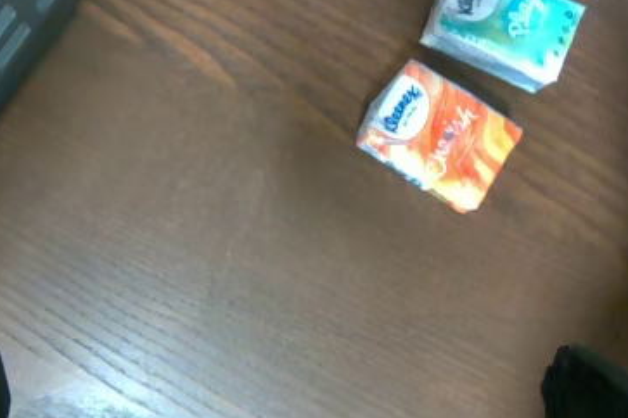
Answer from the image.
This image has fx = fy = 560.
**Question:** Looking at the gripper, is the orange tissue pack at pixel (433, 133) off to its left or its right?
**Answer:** Right

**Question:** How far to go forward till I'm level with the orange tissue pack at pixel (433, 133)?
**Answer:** ~8 in

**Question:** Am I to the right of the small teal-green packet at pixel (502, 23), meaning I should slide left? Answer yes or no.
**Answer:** No

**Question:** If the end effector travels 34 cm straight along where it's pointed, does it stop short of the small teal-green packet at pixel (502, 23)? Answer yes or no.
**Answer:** No

